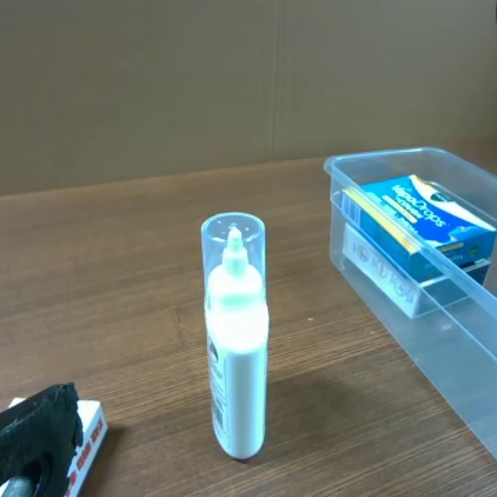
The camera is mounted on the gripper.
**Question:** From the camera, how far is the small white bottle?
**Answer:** about 20.1 centimetres

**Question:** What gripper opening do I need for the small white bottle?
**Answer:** about 2.9 centimetres

